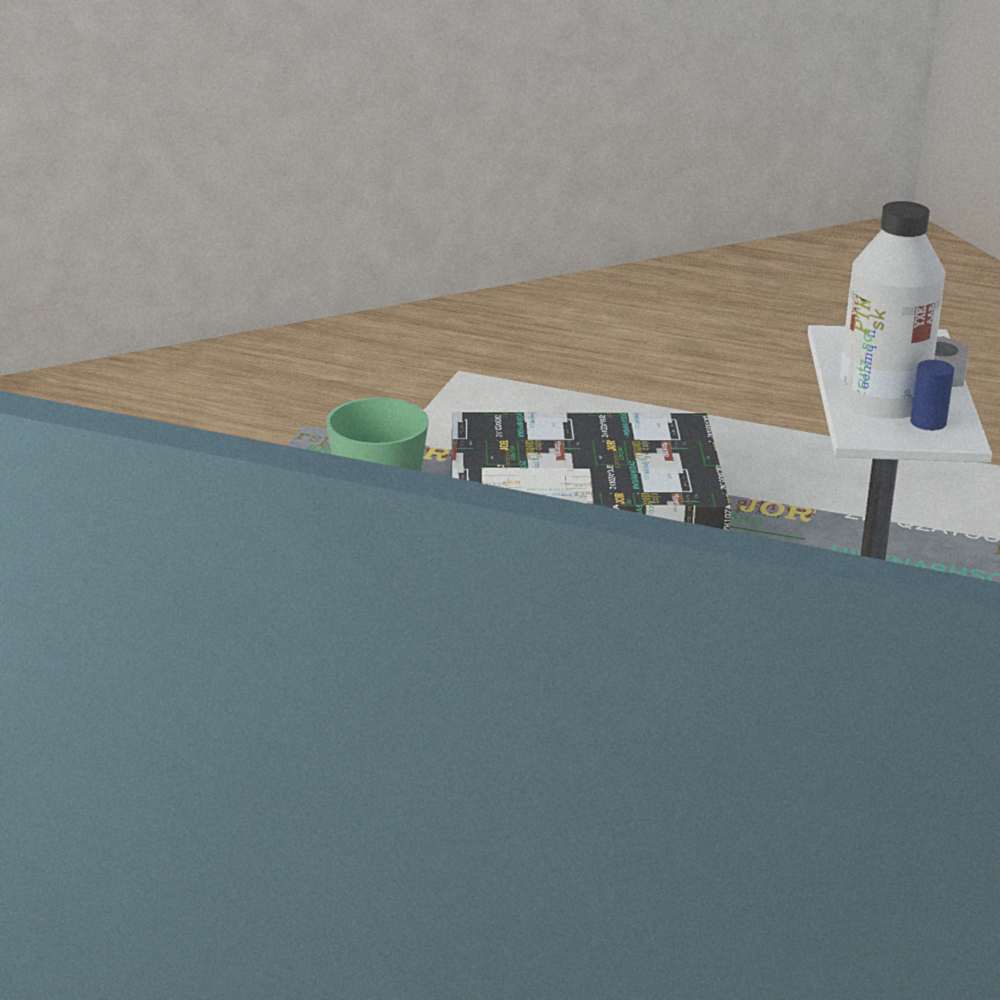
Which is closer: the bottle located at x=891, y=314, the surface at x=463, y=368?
The bottle located at x=891, y=314.

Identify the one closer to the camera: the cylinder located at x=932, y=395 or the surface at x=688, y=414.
The cylinder located at x=932, y=395.

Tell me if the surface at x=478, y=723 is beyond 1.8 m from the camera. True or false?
False.

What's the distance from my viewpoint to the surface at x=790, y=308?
Approx. 4.28 m.

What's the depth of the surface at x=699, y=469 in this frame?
Approx. 1.64 m.

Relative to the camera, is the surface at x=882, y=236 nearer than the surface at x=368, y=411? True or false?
True.

